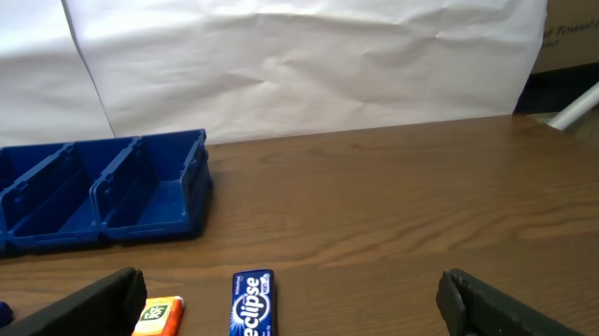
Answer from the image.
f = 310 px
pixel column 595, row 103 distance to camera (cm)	75.3
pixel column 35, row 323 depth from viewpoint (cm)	5.9
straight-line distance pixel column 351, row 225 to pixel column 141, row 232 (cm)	24.6
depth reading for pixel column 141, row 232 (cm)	35.4
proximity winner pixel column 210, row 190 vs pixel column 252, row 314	pixel column 252, row 314
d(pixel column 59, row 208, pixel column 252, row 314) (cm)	32.5
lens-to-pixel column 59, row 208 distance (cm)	40.7
